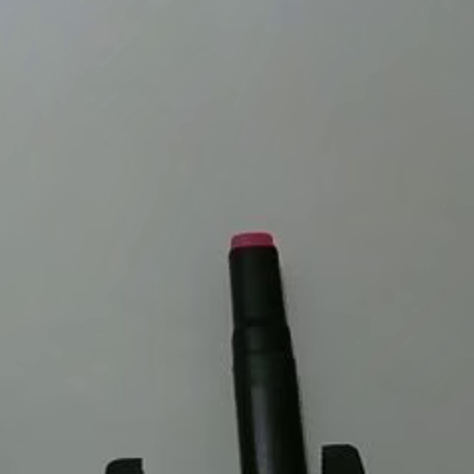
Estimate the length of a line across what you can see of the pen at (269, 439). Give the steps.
Actual span ≈ 1.5 cm
Endpoints: (240, 443), (304, 436)
Apparent span = sqrt((304 - 240)^2 + (443 - 436)^2) = 64 px
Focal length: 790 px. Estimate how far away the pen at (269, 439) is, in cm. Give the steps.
Distance from the camera = focal length * actual span / apparent span = 790 * 1.5 / 64 = 18.5 cm
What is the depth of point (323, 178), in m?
0.244
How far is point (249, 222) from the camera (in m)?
0.236
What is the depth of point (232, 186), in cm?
24.3
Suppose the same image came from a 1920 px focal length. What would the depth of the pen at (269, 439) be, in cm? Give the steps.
Distance from the camera = focal length * actual span / apparent span = 1920 * 1.5 / 64 = 45.0 cm
